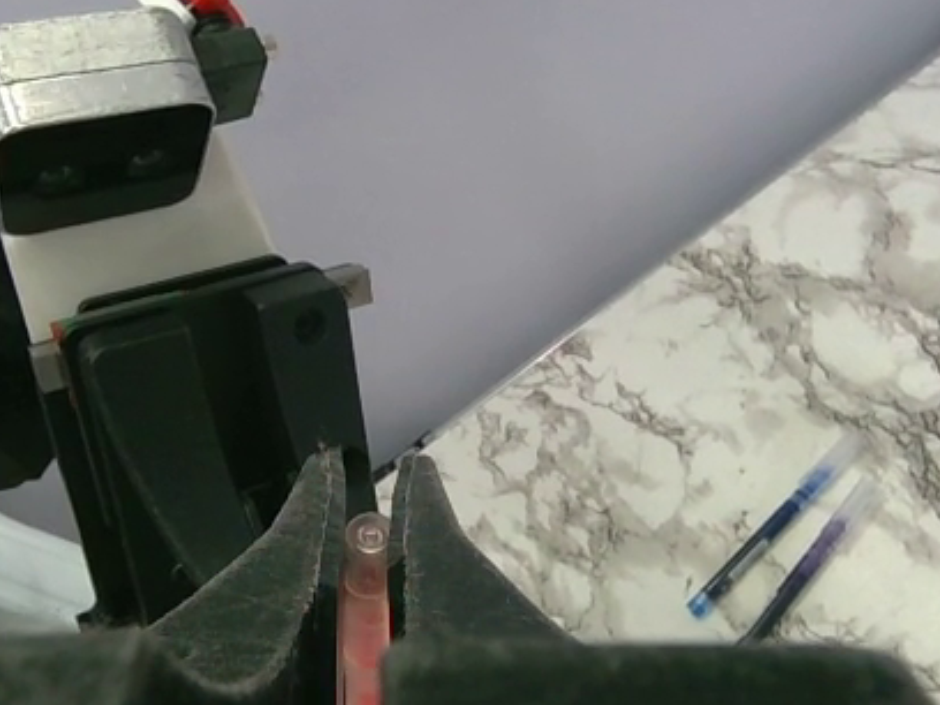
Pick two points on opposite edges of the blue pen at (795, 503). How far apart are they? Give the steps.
Actual size: about 14.6 cm
Endpoints: (691, 613), (860, 436)
Size in the image = sqrt((860 - 691)^2 + (613 - 436)^2) = 245 px
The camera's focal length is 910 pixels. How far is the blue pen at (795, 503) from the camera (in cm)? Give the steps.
Distance from the camera = focal length * actual size / size in the image = 910 * 14.6 / 245 = 54.2 cm
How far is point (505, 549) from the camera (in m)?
0.620
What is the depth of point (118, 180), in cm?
18.0
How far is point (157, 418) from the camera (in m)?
0.181
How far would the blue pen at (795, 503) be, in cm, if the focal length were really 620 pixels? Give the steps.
Distance from the camera = focal length * actual size / size in the image = 620 * 14.6 / 245 = 36.9 cm
